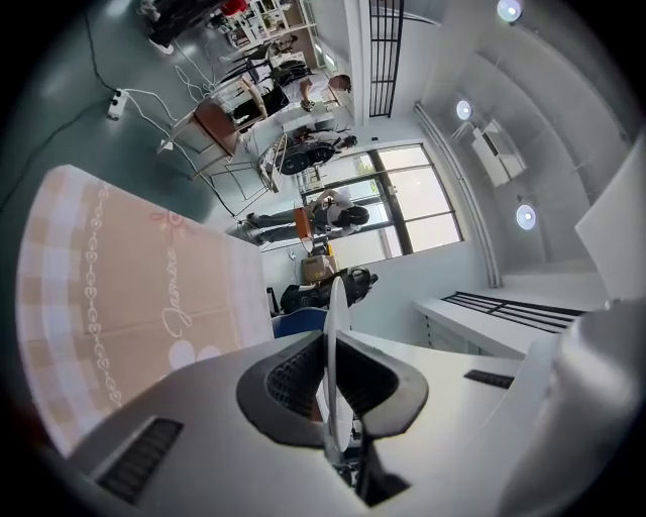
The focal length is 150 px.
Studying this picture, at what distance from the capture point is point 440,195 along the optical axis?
3383mm

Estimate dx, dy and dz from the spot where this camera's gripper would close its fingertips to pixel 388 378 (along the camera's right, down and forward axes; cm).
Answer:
(2.2, 0.5, -5.2)

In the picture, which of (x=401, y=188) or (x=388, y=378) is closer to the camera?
(x=388, y=378)

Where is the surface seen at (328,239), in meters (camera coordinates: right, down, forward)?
(0.090, -0.415, 3.779)

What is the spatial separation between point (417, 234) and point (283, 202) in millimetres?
3221

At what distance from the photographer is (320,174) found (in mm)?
3848

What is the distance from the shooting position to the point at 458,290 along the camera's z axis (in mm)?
2916

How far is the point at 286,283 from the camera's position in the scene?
85.16 inches

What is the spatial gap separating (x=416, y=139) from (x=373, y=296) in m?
4.459

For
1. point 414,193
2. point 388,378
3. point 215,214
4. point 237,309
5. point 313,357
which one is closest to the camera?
point 388,378

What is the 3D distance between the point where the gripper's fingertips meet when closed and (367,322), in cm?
361.0

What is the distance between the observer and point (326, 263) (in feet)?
9.943

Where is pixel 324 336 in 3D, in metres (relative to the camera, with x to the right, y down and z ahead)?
(0.000, 0.055, 0.097)

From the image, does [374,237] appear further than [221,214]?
Yes

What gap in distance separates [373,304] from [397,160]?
3.910 metres

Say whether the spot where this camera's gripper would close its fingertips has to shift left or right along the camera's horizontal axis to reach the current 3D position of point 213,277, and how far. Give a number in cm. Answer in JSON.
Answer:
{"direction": "left", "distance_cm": 27.9}

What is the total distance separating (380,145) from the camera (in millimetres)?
3534

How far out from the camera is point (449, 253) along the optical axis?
3.048 meters

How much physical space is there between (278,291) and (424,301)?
302.6 centimetres

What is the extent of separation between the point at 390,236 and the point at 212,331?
12.739ft

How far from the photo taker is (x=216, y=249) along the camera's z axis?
0.345m

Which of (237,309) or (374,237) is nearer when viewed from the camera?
(237,309)

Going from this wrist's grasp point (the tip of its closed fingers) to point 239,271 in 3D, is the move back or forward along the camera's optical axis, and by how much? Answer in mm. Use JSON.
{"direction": "forward", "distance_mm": 310}

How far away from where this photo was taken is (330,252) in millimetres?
3510

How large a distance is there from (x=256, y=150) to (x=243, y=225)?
1374mm

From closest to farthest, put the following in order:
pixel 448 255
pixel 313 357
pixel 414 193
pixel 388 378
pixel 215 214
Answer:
pixel 388 378, pixel 313 357, pixel 215 214, pixel 448 255, pixel 414 193

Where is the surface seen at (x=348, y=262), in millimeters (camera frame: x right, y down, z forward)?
(587, 140, 3721)
